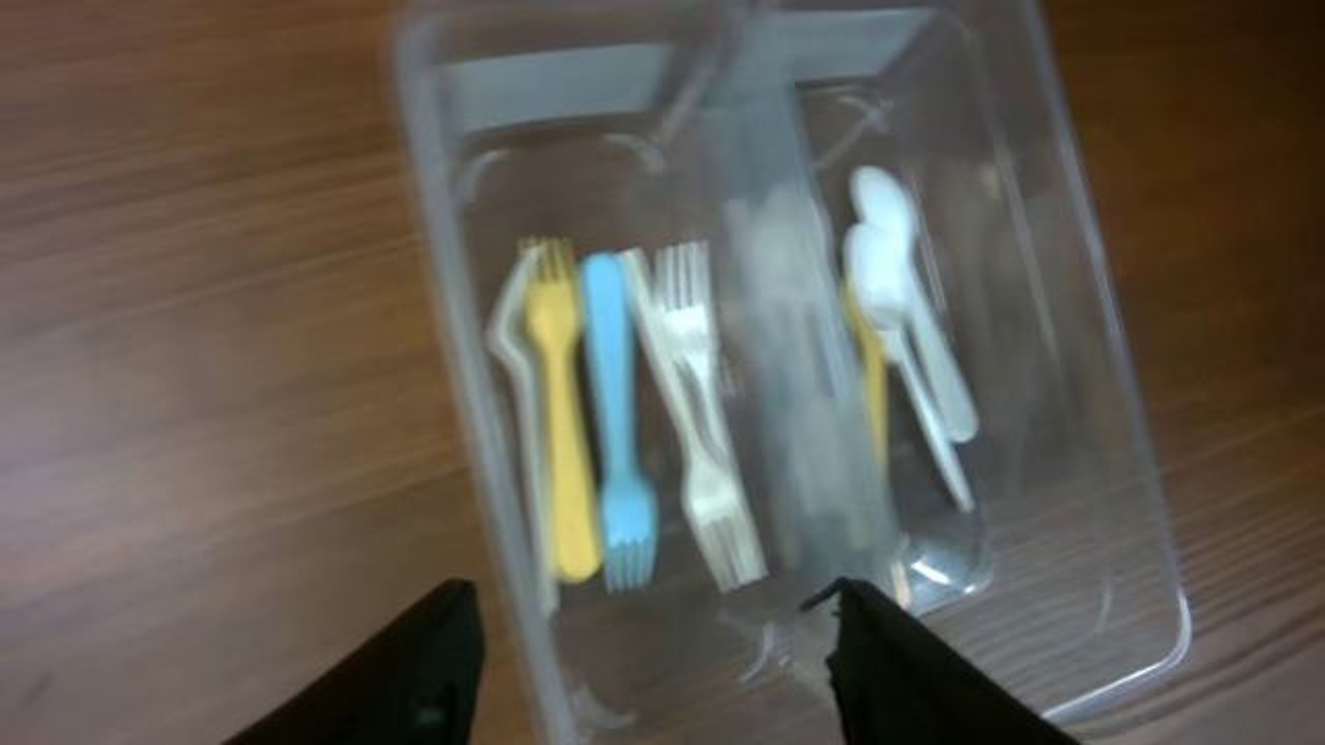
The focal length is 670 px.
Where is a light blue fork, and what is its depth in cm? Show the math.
Position in the image: (628, 499)
Edge pixels: (607, 254), (635, 588)
Size in the image = sqrt((635 - 607)**2 + (588 - 254)**2) = 335 px
Physical size ~ 16.1 cm
Distance = focal length * physical size / size in the image = 670 * 16.1 / 335 = 32.2 cm
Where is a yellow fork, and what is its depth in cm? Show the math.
Position in the image: (553, 317)
Edge pixels: (546, 249), (583, 580)
Size in the image = sqrt((583 - 546)**2 + (580 - 249)**2) = 333 px
Physical size ~ 15.4 cm
Distance = focal length * physical size / size in the image = 670 * 15.4 / 333 = 31.0 cm
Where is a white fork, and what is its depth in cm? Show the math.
Position in the image: (715, 495)
Edge pixels: (672, 248), (734, 586)
Size in the image = sqrt((734 - 672)**2 + (586 - 248)**2) = 344 px
Physical size ~ 17.3 cm
Distance = focal length * physical size / size in the image = 670 * 17.3 / 344 = 33.7 cm
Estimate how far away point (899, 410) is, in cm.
36.5
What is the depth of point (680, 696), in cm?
32.4
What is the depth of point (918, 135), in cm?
38.9
